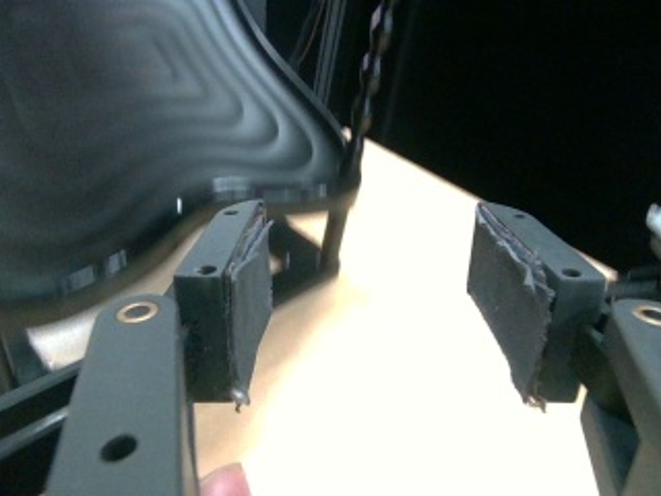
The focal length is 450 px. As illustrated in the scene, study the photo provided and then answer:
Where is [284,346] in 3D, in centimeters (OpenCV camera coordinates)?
(-3.3, 7.1, 32.6)

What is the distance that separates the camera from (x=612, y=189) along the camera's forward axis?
961 millimetres

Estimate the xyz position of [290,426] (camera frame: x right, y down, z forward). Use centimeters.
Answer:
(-2.5, 11.0, 27.5)

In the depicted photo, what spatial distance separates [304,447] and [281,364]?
0.206ft

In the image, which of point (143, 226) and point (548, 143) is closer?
point (143, 226)

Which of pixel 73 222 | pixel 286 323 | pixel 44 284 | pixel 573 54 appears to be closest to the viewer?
pixel 44 284

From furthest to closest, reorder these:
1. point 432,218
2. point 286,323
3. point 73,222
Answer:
point 432,218 > point 286,323 > point 73,222

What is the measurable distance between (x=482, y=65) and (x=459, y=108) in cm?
11.7

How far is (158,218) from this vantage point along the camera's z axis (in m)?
0.24

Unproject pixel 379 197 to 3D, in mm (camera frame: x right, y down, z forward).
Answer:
(60, -62, 550)

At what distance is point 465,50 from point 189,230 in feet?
3.52

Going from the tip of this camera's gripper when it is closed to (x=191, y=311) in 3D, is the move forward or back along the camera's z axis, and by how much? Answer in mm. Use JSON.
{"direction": "back", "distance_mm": 28}

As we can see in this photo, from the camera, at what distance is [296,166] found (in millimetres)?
324

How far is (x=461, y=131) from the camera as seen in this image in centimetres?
117.4

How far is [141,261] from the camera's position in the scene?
0.720 ft

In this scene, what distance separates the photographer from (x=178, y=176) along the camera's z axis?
0.876ft

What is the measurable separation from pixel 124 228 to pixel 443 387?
0.769 feet

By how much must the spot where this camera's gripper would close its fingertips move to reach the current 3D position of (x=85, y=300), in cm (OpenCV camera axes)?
(-11.6, 2.8, 9.4)

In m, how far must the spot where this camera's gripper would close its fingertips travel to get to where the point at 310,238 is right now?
0.32

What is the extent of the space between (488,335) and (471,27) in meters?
0.96

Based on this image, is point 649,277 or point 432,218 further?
point 432,218

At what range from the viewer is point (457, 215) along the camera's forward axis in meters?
0.55

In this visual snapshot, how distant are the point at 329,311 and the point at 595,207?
87.8 centimetres

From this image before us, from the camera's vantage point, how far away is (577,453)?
0.29 meters

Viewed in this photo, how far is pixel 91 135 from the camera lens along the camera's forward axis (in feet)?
0.85

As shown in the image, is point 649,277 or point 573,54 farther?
point 573,54

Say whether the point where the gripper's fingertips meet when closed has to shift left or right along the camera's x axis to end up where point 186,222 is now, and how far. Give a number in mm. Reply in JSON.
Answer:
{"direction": "left", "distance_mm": 85}
